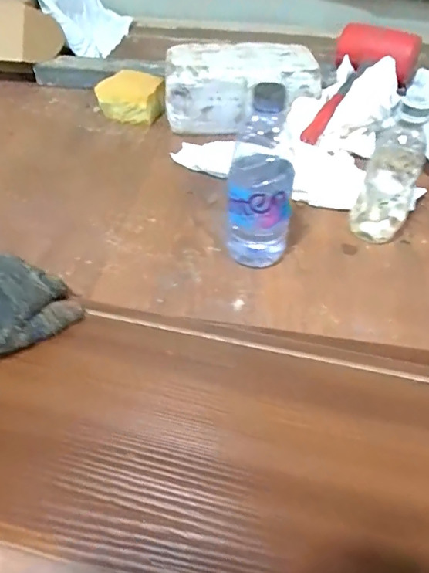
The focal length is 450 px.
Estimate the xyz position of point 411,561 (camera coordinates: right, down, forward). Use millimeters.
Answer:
(129, 180, 295)

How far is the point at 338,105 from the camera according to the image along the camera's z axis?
65.9 cm

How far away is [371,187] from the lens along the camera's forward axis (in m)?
0.510

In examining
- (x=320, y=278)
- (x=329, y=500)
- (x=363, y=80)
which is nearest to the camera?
(x=329, y=500)

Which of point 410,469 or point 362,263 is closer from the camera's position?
point 410,469

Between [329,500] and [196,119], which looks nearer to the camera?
[329,500]

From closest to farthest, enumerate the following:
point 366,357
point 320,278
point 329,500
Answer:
1. point 329,500
2. point 366,357
3. point 320,278

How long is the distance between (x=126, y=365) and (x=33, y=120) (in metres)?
0.586

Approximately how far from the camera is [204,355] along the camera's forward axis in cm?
40.4

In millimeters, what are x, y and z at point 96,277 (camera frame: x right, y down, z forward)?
(-136, -10, 519)

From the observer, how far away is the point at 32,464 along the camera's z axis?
13.38 inches

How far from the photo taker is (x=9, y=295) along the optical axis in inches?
15.20

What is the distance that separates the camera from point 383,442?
1.149 ft

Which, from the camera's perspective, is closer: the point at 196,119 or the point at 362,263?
the point at 362,263

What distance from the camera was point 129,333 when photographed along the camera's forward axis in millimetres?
422

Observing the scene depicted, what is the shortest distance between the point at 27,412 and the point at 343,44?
71.6cm

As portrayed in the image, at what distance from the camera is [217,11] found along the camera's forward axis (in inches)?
44.25

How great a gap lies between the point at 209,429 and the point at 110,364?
106 millimetres

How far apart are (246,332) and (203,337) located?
0.041 meters

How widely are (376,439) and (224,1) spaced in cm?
111.1

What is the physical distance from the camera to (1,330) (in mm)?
375

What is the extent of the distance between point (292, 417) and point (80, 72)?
81.6 cm

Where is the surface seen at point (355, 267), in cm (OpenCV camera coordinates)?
(16.5, -2.2, 52.7)
